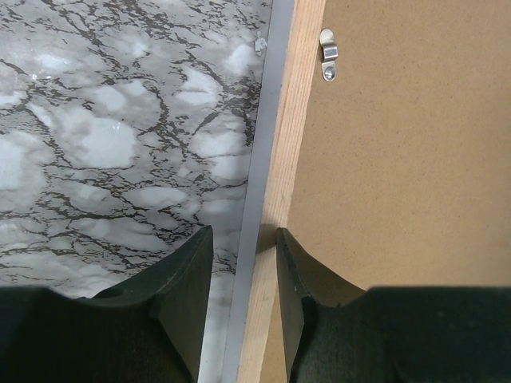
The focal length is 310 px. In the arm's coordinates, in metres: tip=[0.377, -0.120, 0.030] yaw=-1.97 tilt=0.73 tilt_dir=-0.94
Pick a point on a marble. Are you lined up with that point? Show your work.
Marble: pixel (104, 135)
Where the gripper would land if lowered vertically: (232, 224)
Error right in the image ~ -0.056 m
Error up in the image ~ 0.048 m
Image right, in the arm's axes = (cos(yaw), sin(yaw)) = (cos(-1.97), sin(-1.97)) = (-0.389, -0.921)
Image up, in the arm's axes = (-sin(yaw), cos(yaw)) = (0.921, -0.389)
Move = error right * image right + error up * image up = -0.056 * (-0.389, -0.921) + 0.048 * (0.921, -0.389) = (0.066, 0.033) m
Goal = tip + move = (0.377, -0.120) + (0.066, 0.033) = (0.443, -0.087) m
Distance to move = sqrt(0.066**2 + 0.033**2) = 0.074 m
Lined up (within 0.02 m)? 0.074 >= 0.02, so no
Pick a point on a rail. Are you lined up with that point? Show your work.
Rail: pixel (291, 144)
Where the gripper would land if lowered vertically: (232, 224)
Error right in the image ~ 0.022 m
Error up in the image ~ 0.042 m
Image right, in the arm's axes = (cos(yaw), sin(yaw)) = (cos(-1.97), sin(-1.97)) = (-0.389, -0.921)
Image up, in the arm's axes = (-sin(yaw), cos(yaw)) = (0.921, -0.389)
Move = error right * image right + error up * image up = 0.022 * (-0.389, -0.921) + 0.042 * (0.921, -0.389) = (0.030, -0.037) m
Goal = tip + move = (0.377, -0.120) + (0.030, -0.037) = (0.407, -0.157) m
Distance to move = sqrt(0.030**2 + (-0.037)**2) = 0.048 m
Lined up (within 0.02 m)? 0.048 >= 0.02, so no
